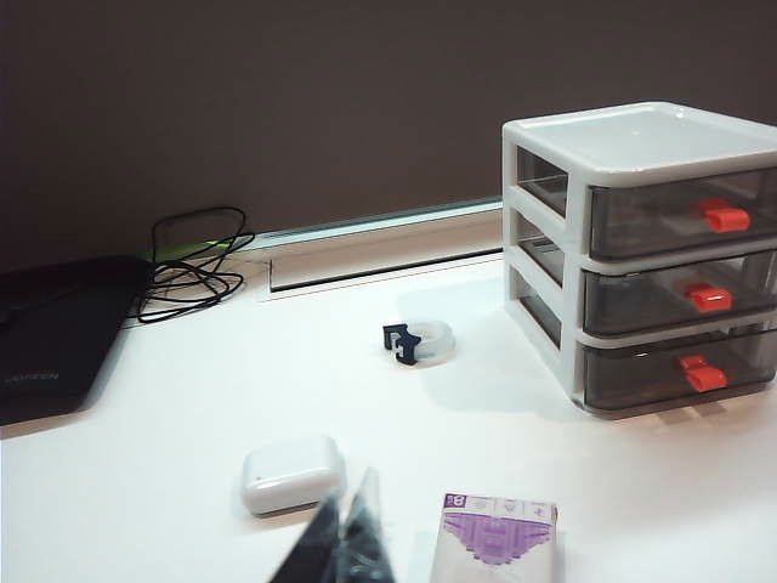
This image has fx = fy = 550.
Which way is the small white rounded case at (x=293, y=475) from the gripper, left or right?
left
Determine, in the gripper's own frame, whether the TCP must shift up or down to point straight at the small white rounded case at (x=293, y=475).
Down
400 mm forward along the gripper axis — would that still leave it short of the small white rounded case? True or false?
False
